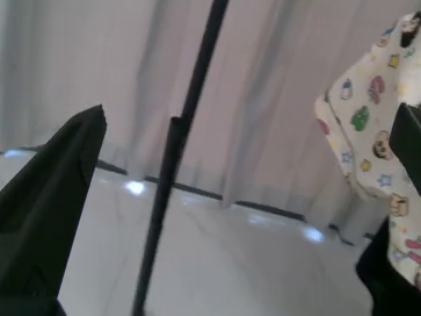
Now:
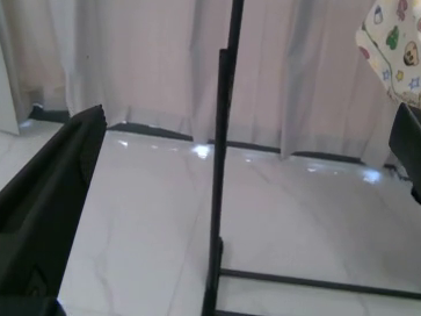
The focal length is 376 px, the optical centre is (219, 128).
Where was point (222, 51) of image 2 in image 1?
[172, 122]
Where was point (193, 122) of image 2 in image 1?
[130, 155]
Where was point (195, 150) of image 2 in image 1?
[128, 186]
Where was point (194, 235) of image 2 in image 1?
[111, 298]
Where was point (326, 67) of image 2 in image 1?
[282, 117]
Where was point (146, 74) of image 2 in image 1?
[83, 94]
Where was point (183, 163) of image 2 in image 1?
[113, 200]
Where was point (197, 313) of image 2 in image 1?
out of view
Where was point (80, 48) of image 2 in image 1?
[6, 53]
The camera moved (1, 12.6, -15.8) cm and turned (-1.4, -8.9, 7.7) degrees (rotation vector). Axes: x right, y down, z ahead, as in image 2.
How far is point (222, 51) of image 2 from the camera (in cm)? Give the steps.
In image 1: (172, 122)
Lens distortion: small
With the camera's turn undone = (172, 122) rotated by (1.4, 8.9, -7.7) degrees = (229, 115)
Shift in y = 115 - 51 = 64 px
Pixels from centre = 115 - 128 = -13 px
Depth = (focal length * move down - pixels from centre * move ahead) / shift = (376 * 12.6 - (-13) * (-15.8)) / 64 = (4737.6 - 205.4) / 64 = 4532.2 / 64 = 70.8 cm
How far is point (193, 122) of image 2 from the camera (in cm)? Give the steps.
In image 1: (130, 155)
Lens distortion: small
With the camera's turn undone = (130, 155) rotated by (1.4, 8.9, -7.7) degrees = (194, 153)
Shift in y = 153 - 122 = 31 px
Pixels from centre = 153 - 128 = 25 px
Depth = (focal length * move down - pixels from centre * move ahead) / shift = (376 * 12.6 - 25 * (-15.8)) / 31 = (4737.6 - (-395)) / 31 = 5132.6 / 31 = 165.6 cm
